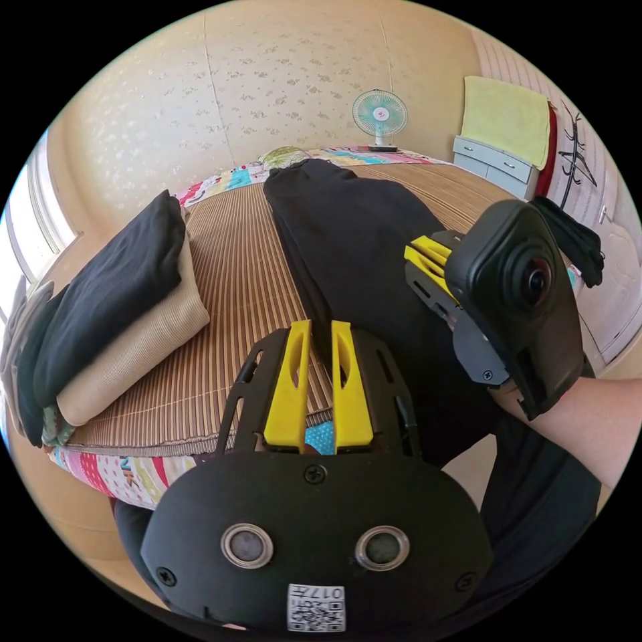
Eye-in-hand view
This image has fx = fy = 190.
- Could you estimate how far the spot at pixel (204, 198) is from the camera?
- Roughly 79.5 centimeters.
- camera distance: the spot at pixel (262, 175) less than the spot at pixel (338, 206)?
- No.
- How far away does the spot at pixel (330, 202) sit from the point where this was shot?
- Roughly 39.2 centimeters.
- I'm checking: the spot at pixel (290, 291) further than 40 centimeters from the camera?
- No.
